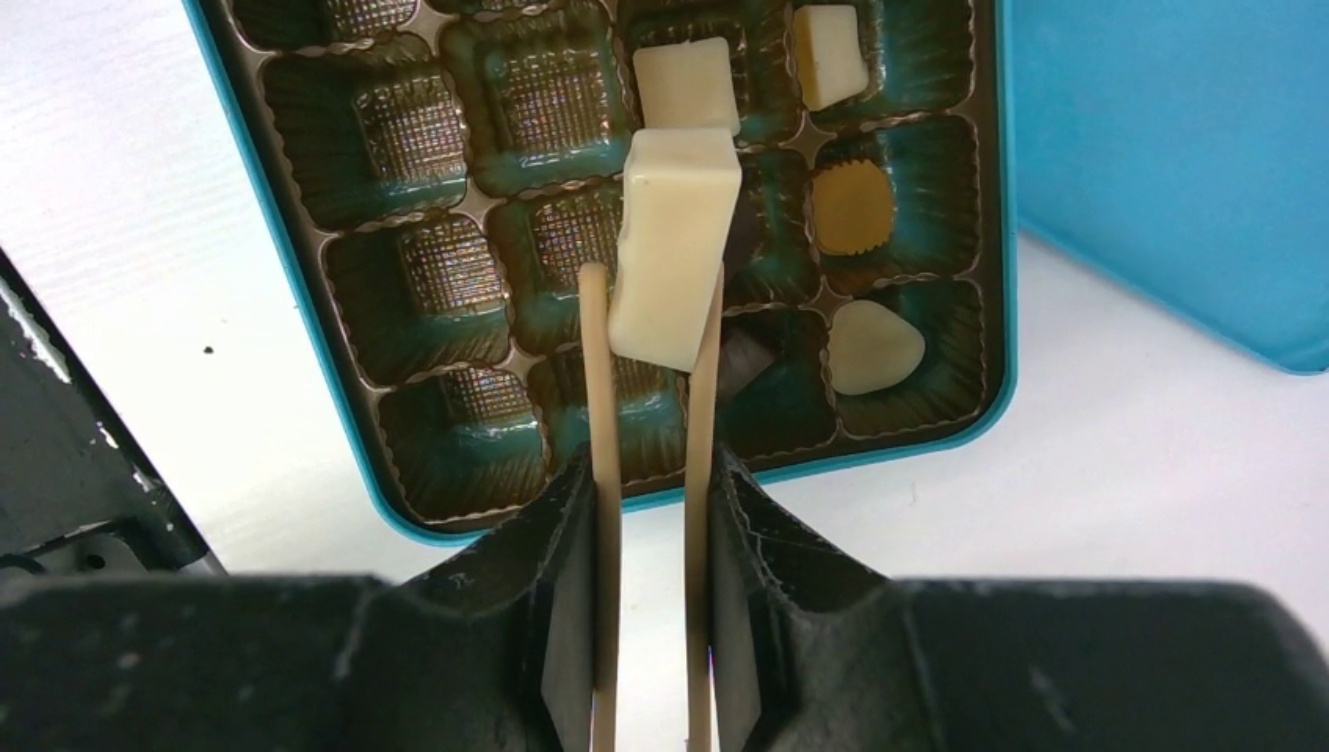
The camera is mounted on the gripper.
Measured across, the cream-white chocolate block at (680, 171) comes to 16 millimeters.
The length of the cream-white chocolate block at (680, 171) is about 38 millimeters.
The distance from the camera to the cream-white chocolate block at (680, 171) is 96 millimeters.
